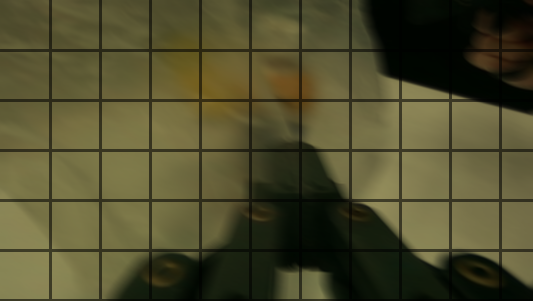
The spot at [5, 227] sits 0.249 meters from the camera.
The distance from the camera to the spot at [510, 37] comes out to 0.258 meters.
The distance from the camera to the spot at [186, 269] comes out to 0.058 meters.
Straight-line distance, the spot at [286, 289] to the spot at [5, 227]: 0.244 meters.
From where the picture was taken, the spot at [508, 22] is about 0.247 meters away.
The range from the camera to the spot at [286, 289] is 0.218 meters.
